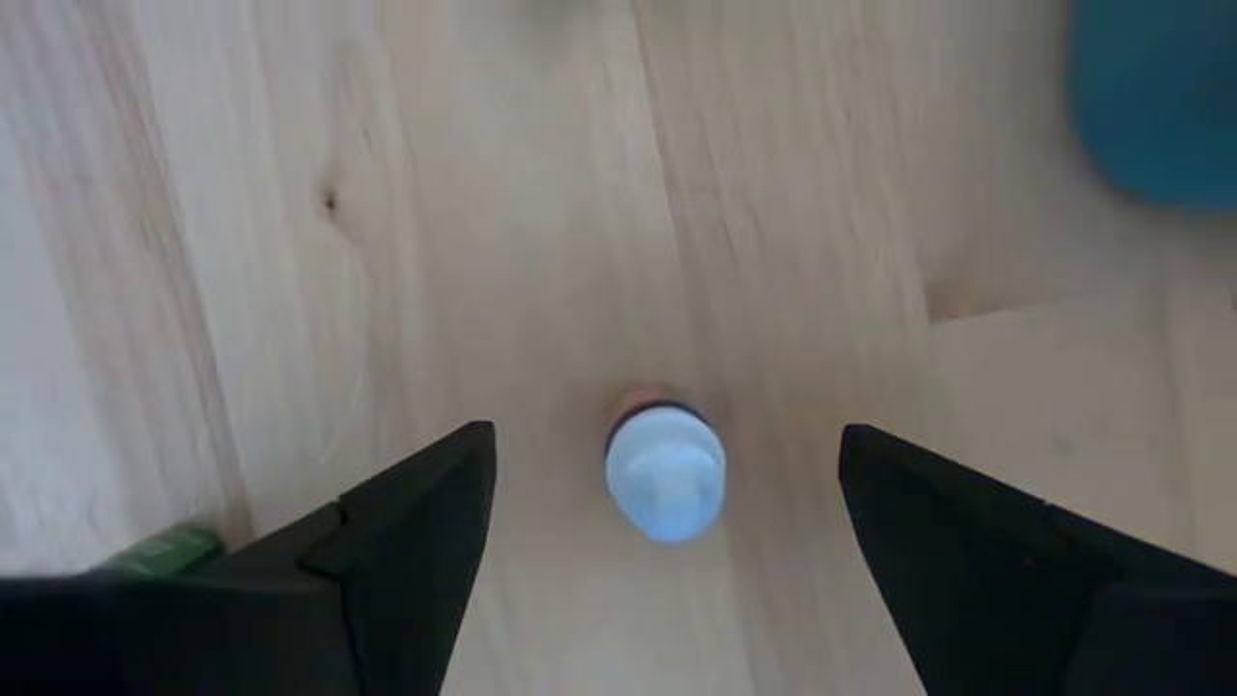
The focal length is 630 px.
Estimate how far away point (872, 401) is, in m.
0.125
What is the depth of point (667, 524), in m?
0.084
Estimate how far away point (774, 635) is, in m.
0.128
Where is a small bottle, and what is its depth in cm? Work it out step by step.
Pixel: (663, 447)
Edge pixels: (620, 507), (705, 422)
Size in the image = √((705 - 620)² + (507 - 422)²) = 120 px
Real size ≈ 1.8 cm
Depth = focal length × real size / size in the image = 630 × 1.8 / 120 = 9.4 cm
